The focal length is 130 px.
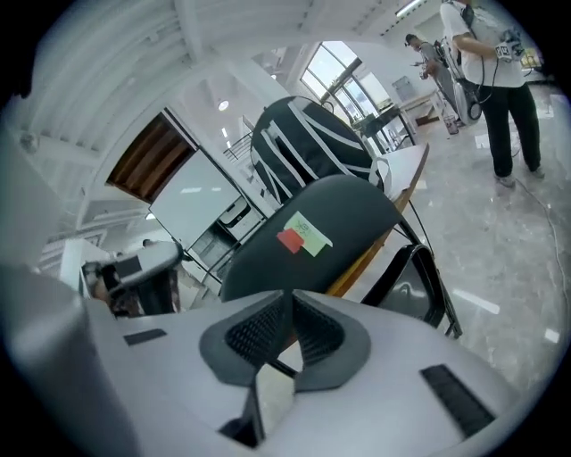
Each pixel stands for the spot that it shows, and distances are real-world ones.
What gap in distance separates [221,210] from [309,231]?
184.9 centimetres

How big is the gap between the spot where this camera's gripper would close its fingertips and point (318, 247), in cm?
15.0

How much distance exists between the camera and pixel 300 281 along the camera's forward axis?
9.29 inches

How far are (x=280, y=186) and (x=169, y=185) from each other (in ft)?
6.700

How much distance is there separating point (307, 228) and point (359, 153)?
229mm

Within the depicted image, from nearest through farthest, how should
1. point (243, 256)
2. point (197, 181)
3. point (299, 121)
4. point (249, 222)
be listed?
point (243, 256)
point (299, 121)
point (197, 181)
point (249, 222)

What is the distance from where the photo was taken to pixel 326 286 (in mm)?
254

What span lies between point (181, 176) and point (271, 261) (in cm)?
211.0

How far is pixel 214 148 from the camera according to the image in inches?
52.52

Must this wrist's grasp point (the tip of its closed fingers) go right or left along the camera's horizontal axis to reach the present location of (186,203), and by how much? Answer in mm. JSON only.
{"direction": "left", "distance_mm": 1416}

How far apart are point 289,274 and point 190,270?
3525 millimetres

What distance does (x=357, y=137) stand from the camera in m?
0.272

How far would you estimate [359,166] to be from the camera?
29.4 cm

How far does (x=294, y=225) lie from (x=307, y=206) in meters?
0.042

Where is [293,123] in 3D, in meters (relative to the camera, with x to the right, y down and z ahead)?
(0.019, -0.253, 0.288)

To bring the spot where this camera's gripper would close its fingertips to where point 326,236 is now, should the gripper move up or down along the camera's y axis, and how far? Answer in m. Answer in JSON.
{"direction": "up", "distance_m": 0.032}

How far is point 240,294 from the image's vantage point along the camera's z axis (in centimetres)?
21.8

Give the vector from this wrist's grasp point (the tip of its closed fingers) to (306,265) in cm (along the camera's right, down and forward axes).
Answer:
(4.3, 2.0, 13.2)

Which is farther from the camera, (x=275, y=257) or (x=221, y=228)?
(x=221, y=228)

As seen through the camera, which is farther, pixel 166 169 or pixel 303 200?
pixel 166 169

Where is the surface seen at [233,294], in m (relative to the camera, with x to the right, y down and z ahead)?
(-0.095, 0.122, 0.217)

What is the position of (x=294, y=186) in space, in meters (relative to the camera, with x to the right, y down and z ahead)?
(0.025, -0.112, 0.383)

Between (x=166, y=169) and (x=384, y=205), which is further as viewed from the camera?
(x=166, y=169)

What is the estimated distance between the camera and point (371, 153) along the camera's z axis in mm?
293

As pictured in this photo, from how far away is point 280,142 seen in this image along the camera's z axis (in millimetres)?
326

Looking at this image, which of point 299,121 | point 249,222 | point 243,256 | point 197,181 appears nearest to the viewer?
point 243,256

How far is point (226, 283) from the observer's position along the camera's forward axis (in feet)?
0.727
